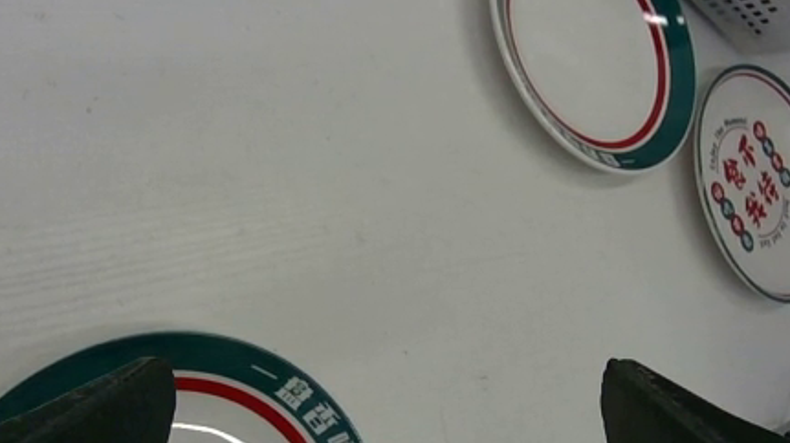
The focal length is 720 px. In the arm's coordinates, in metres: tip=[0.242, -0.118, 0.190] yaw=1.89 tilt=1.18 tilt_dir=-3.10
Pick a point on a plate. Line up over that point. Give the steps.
Plate: pixel (585, 10)
Where the gripper would land: (155, 412)
Offset right in the picture ≈ 0.270 m
Offset up in the picture ≈ 0.282 m
Picture right, in the arm's axes = (cos(yaw), sin(yaw)) = (cos(1.89), sin(1.89)) = (-0.314, 0.949)
Picture up, in the arm's axes = (-sin(yaw), cos(yaw)) = (-0.949, -0.314)
Move = offset right × picture right + offset up × picture up = 0.270 × (-0.314, 0.949) + 0.282 × (-0.949, -0.314) = (-0.352, 0.168) m
Target = tip + move = (0.242, -0.118) + (-0.352, 0.168) = (-0.110, 0.050) m
Distance to move = √((-0.352)² + 0.168²) = 0.390 m
Lined up already (within 0.02 m)? 0.390 ≥ 0.02, so no
